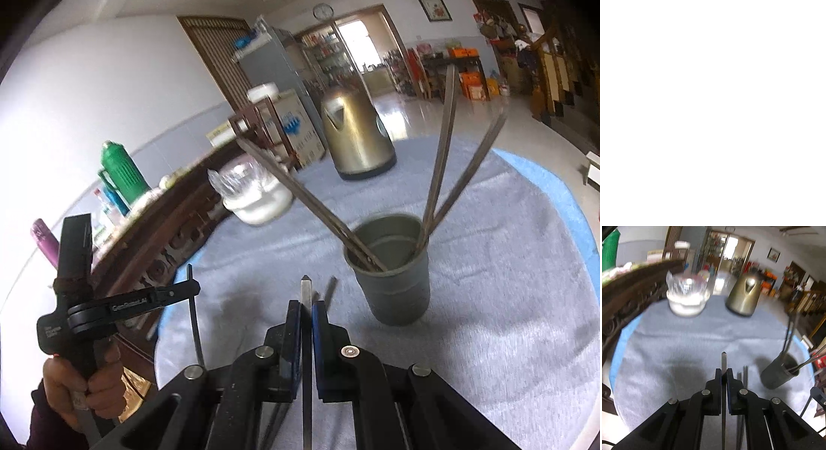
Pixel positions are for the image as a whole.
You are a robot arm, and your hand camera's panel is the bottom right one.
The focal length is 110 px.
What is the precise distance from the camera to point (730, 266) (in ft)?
12.929

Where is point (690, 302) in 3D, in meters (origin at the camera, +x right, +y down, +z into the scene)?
(-0.084, -0.125, 0.352)

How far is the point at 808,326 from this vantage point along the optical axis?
6.210ft

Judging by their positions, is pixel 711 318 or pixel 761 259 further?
pixel 761 259

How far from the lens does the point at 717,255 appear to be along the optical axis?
330.4 cm

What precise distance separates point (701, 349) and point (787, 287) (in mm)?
5045

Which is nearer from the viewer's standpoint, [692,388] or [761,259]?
[692,388]

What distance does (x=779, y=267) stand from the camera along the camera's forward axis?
3.100 metres

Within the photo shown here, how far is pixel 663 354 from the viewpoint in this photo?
0.916ft

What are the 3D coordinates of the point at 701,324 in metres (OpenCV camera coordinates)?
(-0.048, -0.052, 0.405)

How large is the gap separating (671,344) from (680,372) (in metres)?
0.098

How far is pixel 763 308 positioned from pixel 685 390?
259.5cm

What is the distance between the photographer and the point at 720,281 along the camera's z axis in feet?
10.070

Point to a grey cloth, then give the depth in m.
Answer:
(688, 343), 0.328 m

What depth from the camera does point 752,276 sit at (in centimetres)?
40.2

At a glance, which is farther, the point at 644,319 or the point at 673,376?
the point at 644,319

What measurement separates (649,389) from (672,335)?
0.189m

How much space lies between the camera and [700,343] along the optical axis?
33.8cm
